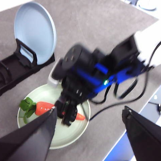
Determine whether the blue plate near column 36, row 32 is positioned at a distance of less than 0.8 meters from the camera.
yep
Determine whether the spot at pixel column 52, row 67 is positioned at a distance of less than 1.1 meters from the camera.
yep
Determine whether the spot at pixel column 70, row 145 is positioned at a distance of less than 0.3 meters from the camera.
nope
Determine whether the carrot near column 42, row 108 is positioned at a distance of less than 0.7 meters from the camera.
yep
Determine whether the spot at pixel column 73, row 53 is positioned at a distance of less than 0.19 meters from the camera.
nope
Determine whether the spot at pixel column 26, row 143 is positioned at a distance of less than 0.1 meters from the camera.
yep
